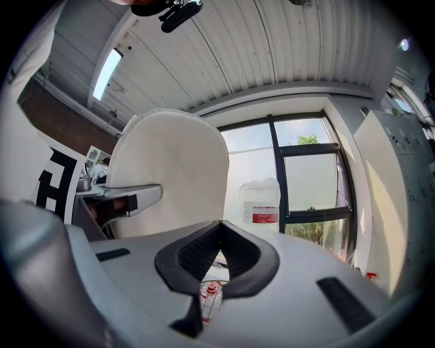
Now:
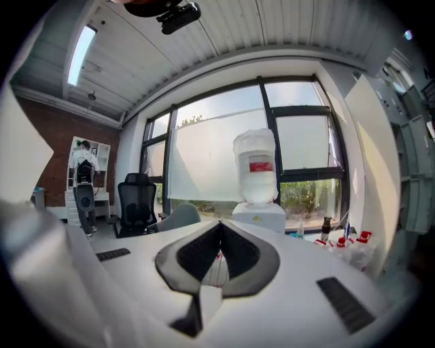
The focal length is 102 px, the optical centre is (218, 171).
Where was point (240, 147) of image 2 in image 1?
[245, 196]
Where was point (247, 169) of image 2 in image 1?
[250, 219]
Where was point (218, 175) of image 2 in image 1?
[224, 211]
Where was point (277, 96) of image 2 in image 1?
[286, 134]
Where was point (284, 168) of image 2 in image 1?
[290, 210]
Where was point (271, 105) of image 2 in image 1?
[280, 144]
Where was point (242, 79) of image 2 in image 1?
[253, 116]
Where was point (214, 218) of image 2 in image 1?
hidden
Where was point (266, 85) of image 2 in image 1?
[275, 123]
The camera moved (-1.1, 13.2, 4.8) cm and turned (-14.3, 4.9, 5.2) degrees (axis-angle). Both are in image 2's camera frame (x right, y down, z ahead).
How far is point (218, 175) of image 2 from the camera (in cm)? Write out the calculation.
In image 1: (224, 211)
Lens distortion: small
Corrected for the turn = (224, 211) rotated by (14.3, -4.9, -5.2) degrees = (217, 183)
Parallax in y = 183 − 175 = 8 px, too small to triangulate
Depth ≈ 137.2 cm
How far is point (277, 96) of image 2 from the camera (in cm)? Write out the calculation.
In image 1: (286, 134)
Lens distortion: too large to triangulate
Depth ≈ 114.7 cm
